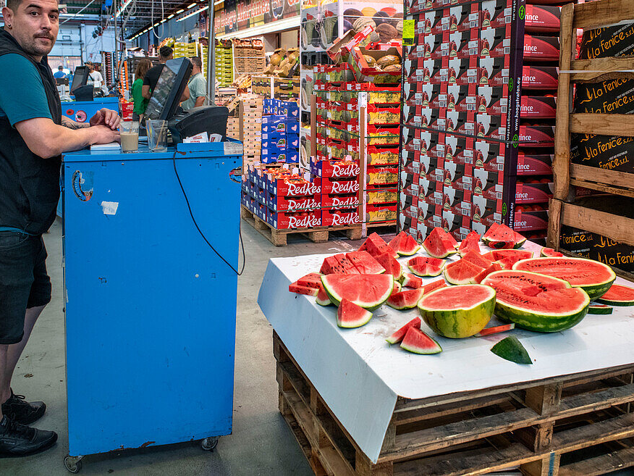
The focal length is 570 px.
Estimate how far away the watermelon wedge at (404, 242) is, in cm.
312.5
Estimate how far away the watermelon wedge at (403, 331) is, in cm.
201.0
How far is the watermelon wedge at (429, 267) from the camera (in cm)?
276.6
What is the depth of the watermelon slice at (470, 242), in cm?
310.2
